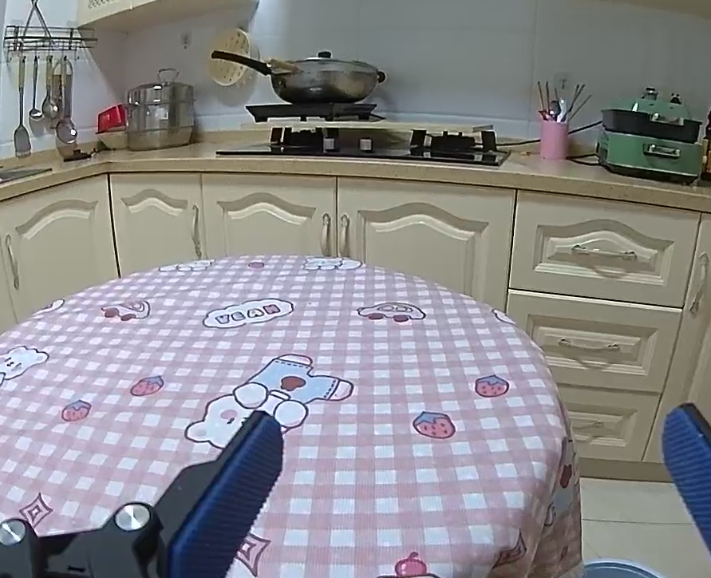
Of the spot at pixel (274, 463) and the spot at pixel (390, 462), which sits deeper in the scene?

Of the spot at pixel (274, 463) and the spot at pixel (390, 462), the more distant from the viewpoint is the spot at pixel (390, 462).

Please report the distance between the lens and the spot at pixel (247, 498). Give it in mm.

The spot at pixel (247, 498) has a depth from the camera of 98 millimetres.

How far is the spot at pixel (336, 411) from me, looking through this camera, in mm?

Looking through the camera, the spot at pixel (336, 411) is about 340 millimetres away.

